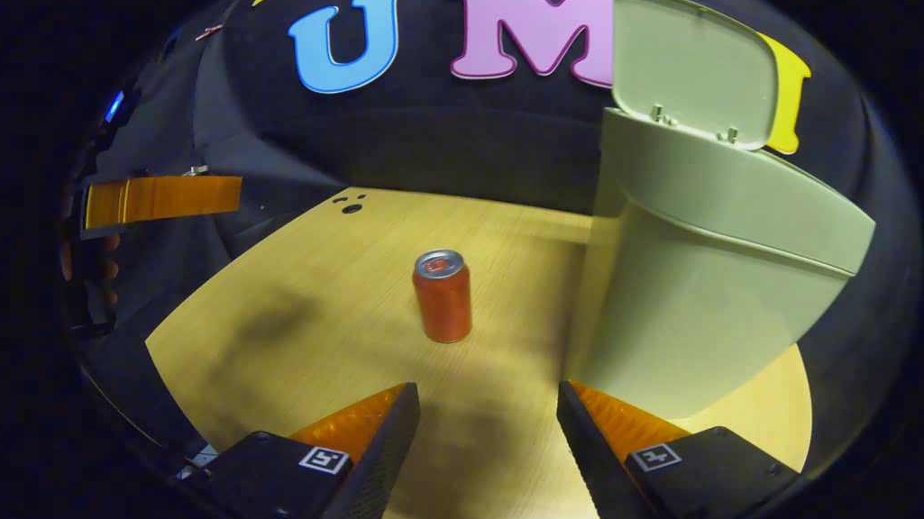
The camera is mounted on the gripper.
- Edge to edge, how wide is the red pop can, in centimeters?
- 5.5 cm
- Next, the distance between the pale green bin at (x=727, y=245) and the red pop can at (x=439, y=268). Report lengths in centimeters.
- 25.5 cm
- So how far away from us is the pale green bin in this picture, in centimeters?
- 10.2 cm
